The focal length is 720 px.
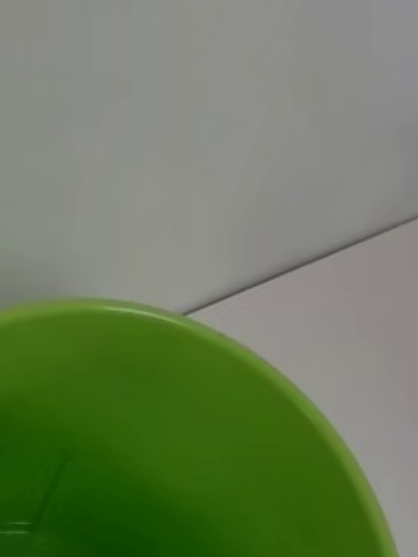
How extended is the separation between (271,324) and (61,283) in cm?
20.6

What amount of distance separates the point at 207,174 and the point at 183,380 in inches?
5.90

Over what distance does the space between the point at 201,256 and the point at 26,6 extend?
0.256 metres

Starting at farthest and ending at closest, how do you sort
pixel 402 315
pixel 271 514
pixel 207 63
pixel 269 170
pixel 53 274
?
pixel 402 315
pixel 269 170
pixel 53 274
pixel 207 63
pixel 271 514

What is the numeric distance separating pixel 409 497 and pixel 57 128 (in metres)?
0.359

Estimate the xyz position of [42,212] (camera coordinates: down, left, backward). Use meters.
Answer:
(-0.029, 0.074, -0.315)

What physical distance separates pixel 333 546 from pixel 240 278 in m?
0.304

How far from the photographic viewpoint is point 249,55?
31.1cm

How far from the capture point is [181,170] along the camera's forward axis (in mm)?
358

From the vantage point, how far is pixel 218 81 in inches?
12.29

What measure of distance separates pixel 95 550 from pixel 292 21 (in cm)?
26.1

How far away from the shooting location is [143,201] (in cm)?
36.0

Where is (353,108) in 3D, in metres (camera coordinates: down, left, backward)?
(-0.098, -0.082, -0.413)

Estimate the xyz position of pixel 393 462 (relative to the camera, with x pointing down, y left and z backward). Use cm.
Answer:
(12.5, -12.5, -50.9)

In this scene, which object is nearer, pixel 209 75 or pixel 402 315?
pixel 209 75

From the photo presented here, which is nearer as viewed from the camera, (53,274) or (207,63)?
(207,63)

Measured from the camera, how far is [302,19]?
0.312 metres

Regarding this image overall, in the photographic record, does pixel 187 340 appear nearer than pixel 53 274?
Yes

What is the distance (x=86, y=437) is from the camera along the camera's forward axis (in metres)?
0.284

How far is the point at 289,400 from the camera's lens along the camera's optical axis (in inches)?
9.41

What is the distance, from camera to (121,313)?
23.3 centimetres

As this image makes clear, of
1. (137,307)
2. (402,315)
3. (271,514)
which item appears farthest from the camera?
(402,315)

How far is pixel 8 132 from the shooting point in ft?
0.850
